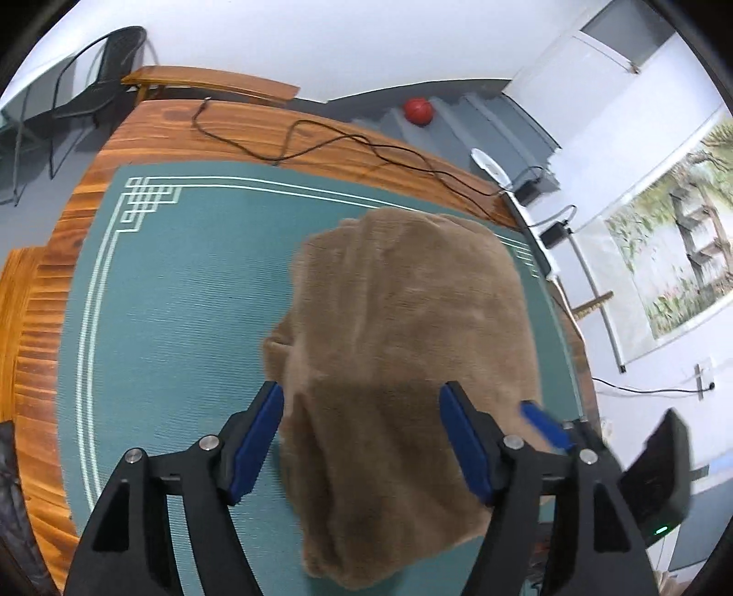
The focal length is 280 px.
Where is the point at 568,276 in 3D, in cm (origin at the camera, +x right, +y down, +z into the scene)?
(113.0, -19.4, 122.4)

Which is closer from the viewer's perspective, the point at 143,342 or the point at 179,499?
the point at 179,499

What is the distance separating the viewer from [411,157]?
476 millimetres

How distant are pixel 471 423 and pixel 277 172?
0.335 meters

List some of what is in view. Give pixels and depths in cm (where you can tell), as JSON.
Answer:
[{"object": "black chair", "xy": [106, 74]}, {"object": "red ball", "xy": [418, 111], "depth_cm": 146.2}, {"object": "wooden table", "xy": [151, 133], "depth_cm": 24.8}, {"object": "brown fleecy garment", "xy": [403, 349], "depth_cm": 16.0}, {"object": "green mat", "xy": [183, 298], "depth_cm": 20.1}, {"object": "black cable", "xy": [321, 142]}]

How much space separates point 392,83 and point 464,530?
2054 millimetres

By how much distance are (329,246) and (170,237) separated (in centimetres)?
15.9

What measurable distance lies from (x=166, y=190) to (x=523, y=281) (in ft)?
1.877

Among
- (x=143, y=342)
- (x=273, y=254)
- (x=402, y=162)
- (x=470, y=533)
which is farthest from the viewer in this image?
(x=402, y=162)

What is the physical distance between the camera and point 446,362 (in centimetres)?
16.0

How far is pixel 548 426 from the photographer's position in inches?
6.39

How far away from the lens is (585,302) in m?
1.128

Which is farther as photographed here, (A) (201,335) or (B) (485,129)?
(B) (485,129)

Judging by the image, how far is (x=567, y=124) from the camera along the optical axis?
1.087m

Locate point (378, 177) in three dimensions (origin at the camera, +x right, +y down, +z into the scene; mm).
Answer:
(26, -205, 396)

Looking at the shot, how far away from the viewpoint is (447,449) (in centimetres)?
13.5

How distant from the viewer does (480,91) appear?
1466mm

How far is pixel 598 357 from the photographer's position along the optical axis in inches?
40.95
